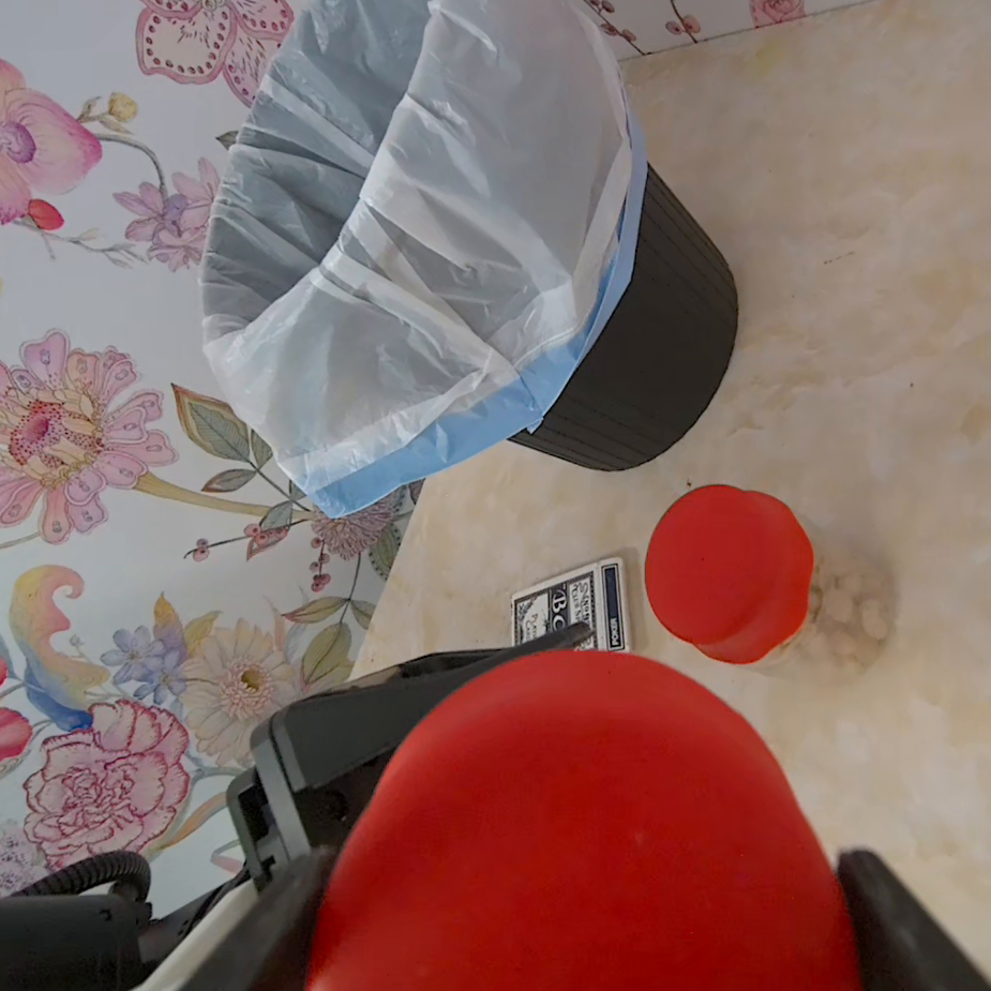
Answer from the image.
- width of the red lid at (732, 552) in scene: 3 inches
